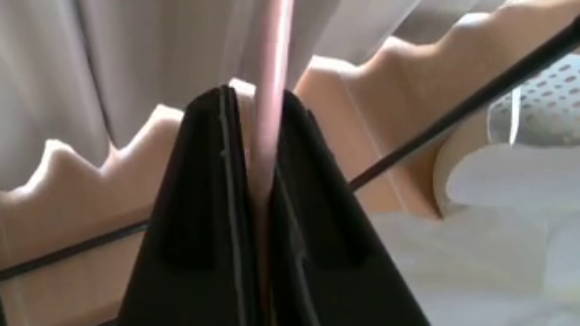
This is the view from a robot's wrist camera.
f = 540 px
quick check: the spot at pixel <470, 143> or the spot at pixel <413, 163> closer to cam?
spot at pixel <470, 143>

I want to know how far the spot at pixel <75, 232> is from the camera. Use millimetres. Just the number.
1089

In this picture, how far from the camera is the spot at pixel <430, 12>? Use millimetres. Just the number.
1251

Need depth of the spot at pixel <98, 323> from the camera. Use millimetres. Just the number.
1047

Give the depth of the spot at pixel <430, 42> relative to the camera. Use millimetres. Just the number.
1406

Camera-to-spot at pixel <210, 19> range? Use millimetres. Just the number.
790

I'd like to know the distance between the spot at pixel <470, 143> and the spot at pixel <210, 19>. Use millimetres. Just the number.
592

